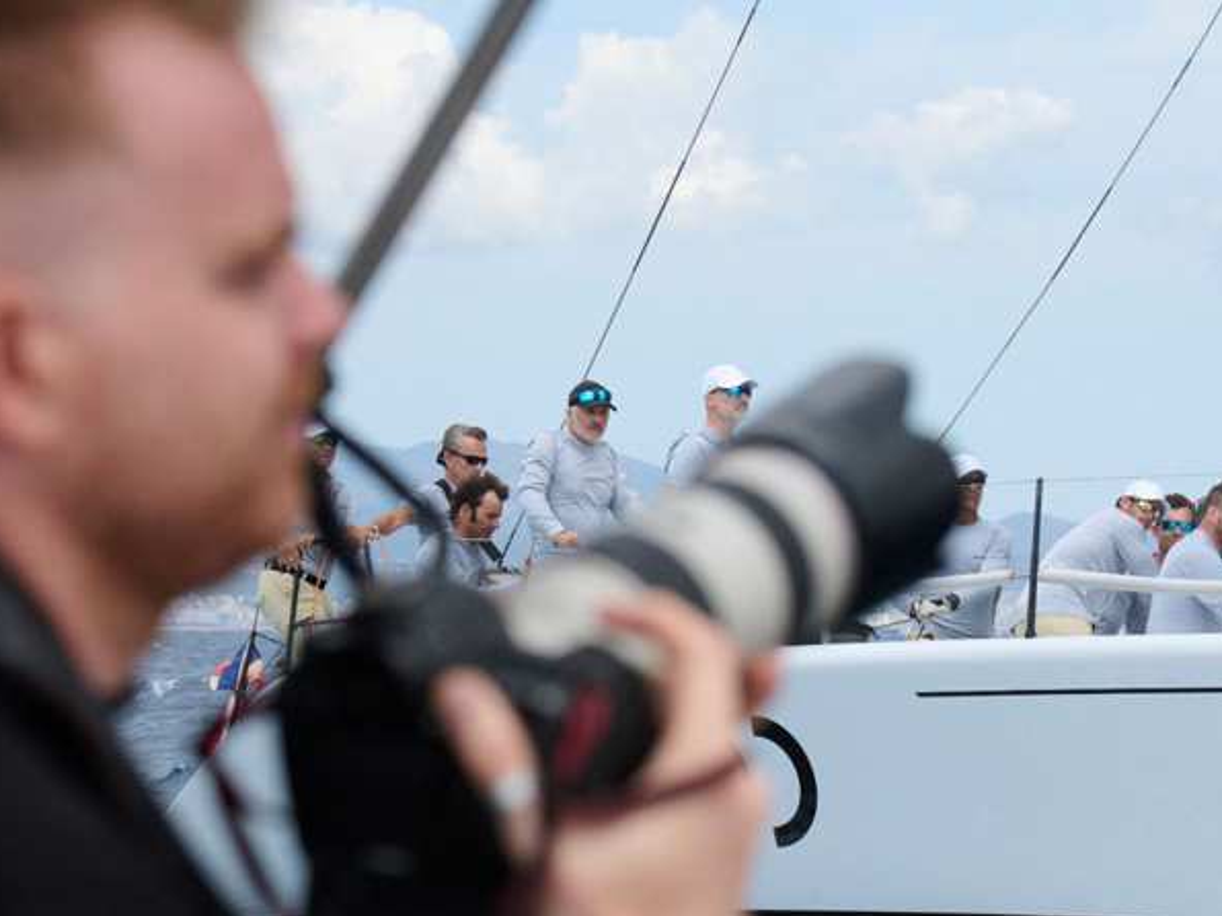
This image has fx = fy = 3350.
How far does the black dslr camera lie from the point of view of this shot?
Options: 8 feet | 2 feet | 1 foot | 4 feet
4 feet

